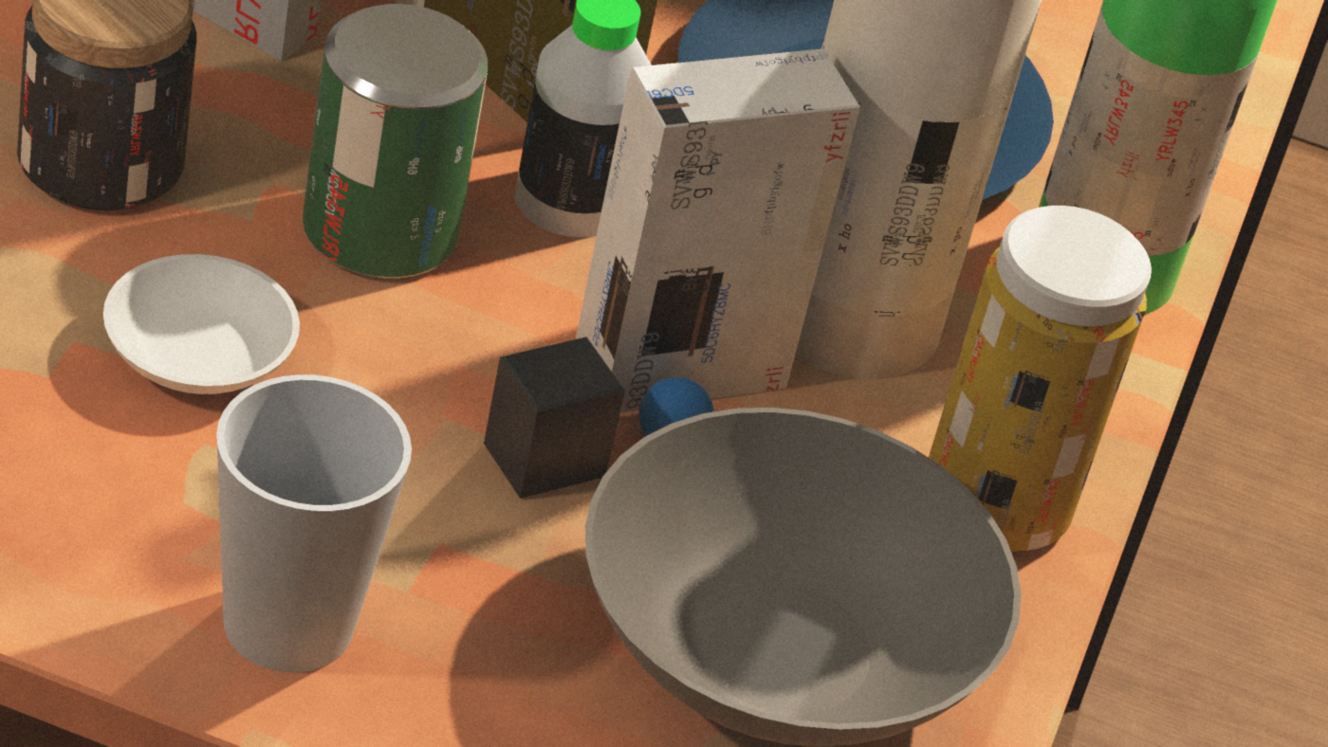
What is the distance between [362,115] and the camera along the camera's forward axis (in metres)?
1.559

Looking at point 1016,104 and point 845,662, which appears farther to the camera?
point 1016,104

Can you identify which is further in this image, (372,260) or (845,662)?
(372,260)

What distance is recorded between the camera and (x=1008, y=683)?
1.501m

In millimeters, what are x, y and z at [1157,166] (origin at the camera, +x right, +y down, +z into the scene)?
(230, -97, 1631)

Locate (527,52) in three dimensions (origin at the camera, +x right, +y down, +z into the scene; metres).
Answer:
(-0.066, -0.157, 1.706)

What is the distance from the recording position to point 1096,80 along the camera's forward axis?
162.6 cm

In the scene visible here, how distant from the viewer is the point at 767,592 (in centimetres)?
151.2

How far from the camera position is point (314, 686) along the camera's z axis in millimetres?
1433

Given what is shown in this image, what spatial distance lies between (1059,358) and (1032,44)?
1.350ft

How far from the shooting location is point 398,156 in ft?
5.153

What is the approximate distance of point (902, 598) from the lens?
4.956 feet

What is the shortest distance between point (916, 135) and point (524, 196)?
8.92 inches

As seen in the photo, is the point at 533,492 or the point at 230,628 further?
the point at 533,492

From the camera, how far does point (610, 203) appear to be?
1.540m

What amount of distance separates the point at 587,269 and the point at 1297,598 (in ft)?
3.390

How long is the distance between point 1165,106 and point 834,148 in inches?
7.22
